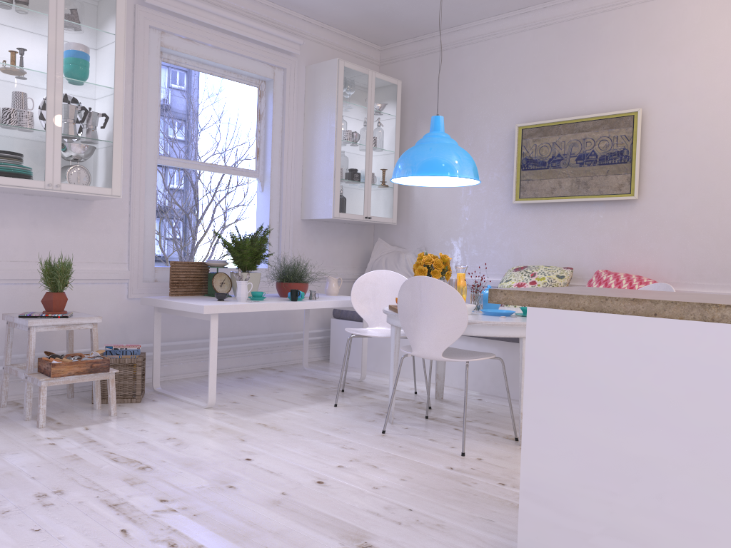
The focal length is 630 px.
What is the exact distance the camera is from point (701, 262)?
13.7 ft

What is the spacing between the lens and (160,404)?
12.5ft

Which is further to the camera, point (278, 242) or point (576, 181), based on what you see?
point (278, 242)

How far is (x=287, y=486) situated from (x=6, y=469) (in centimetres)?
117

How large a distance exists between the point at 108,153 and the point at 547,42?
3352 millimetres

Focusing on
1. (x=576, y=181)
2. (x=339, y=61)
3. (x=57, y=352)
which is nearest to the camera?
(x=57, y=352)

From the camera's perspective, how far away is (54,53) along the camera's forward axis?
3.55 metres

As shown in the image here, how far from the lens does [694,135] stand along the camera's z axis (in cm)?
421

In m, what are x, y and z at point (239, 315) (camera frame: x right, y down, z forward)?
(-1.00, 0.33, 5.03)

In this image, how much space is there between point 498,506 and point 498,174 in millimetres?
3350

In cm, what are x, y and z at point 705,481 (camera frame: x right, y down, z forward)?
(82, 50, 152)

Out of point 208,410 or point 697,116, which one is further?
point 697,116

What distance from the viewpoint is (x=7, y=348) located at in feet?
11.8

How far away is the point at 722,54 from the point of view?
410cm

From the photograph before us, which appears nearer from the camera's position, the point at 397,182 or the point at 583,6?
the point at 397,182

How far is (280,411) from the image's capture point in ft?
12.3

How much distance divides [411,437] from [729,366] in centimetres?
199

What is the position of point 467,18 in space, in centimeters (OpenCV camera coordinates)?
(84, -211, 525)

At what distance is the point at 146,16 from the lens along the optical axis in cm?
435

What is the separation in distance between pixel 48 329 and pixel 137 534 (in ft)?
5.81

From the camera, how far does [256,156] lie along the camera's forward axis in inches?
207

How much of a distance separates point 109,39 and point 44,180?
0.95m

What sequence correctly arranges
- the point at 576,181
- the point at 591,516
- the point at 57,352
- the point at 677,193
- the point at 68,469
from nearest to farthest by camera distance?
the point at 591,516 → the point at 68,469 → the point at 57,352 → the point at 677,193 → the point at 576,181
